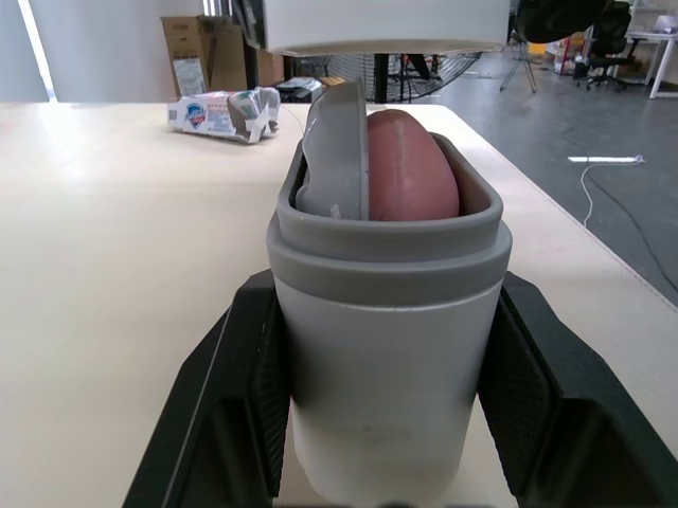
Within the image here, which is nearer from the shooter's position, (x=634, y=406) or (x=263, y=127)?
(x=634, y=406)

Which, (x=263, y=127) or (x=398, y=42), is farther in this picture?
(x=263, y=127)

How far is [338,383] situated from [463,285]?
0.03 metres

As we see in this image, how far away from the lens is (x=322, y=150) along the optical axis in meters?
0.07

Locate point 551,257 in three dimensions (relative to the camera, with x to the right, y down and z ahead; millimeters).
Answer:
(108, 3, 213)

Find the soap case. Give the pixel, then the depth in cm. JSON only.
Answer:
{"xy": [387, 316], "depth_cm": 6.3}

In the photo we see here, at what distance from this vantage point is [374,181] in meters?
0.07

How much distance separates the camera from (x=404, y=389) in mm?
70

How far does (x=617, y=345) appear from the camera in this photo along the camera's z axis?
15.3cm

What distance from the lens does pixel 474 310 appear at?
0.07 m

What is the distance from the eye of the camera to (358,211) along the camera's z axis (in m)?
0.07

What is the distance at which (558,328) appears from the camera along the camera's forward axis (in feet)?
0.22

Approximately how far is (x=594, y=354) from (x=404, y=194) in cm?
3.8

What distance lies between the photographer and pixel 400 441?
0.08 m

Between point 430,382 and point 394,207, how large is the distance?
30 mm

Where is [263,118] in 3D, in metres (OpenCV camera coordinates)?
(-0.077, -0.132, 0.405)

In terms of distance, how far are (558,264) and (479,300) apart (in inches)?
6.58

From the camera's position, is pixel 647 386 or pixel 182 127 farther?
pixel 182 127
